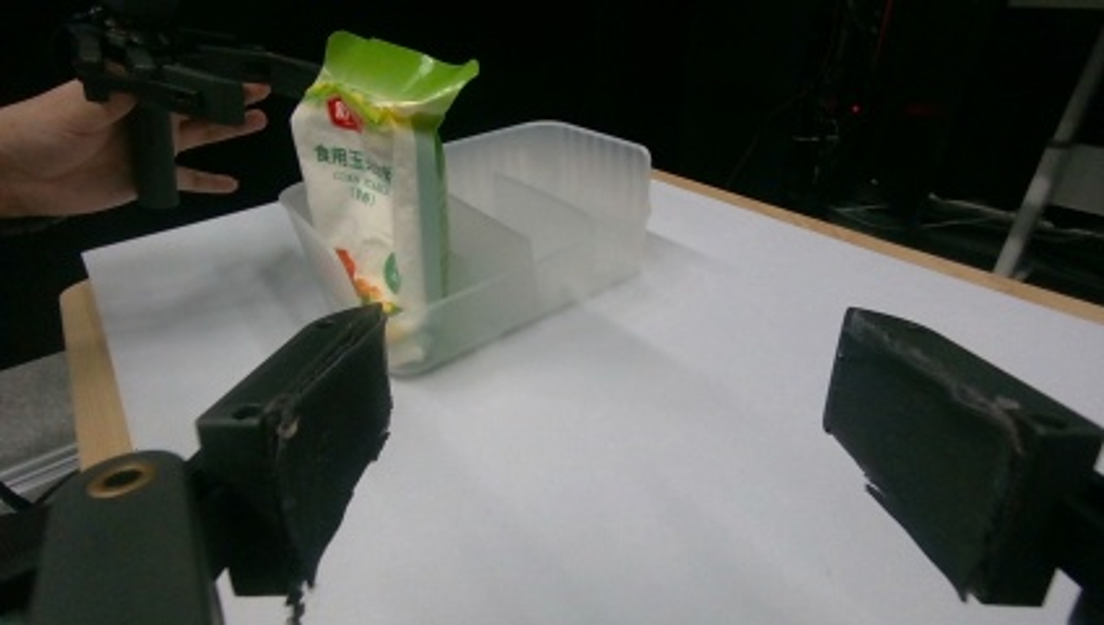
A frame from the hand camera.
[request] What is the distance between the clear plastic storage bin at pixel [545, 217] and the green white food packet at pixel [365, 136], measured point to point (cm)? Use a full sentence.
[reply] As the crow flies, the clear plastic storage bin at pixel [545, 217] to the green white food packet at pixel [365, 136] is 15.4cm.
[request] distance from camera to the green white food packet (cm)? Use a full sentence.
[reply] The green white food packet has a depth from the camera of 30.7cm.
